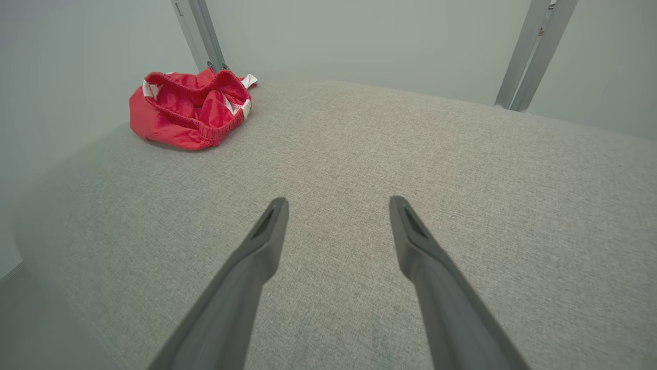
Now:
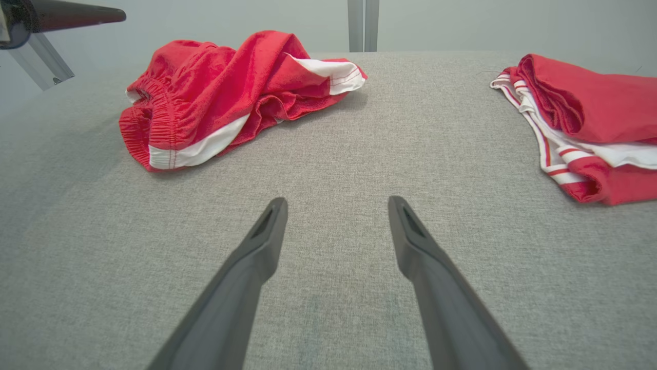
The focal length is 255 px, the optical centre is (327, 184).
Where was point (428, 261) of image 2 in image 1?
on the gripper
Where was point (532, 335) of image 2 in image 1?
out of view
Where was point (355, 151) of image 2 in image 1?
[567, 273]
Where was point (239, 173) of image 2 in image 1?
hidden
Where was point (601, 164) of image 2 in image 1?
out of view
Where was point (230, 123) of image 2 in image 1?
moved
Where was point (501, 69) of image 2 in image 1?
out of view
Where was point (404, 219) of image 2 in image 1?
on the gripper
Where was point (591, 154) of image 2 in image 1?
out of view
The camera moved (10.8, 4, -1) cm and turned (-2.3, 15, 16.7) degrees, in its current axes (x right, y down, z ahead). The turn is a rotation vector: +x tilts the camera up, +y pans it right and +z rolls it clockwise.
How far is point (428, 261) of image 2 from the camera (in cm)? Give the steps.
Same point in image 1: it moves with the camera, so can't triangulate
Depth by eye ~ 7.6 cm
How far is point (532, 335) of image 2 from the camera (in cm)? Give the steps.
Same point in image 1: out of view, so can't triangulate
Depth by eye ~ 13.9 cm
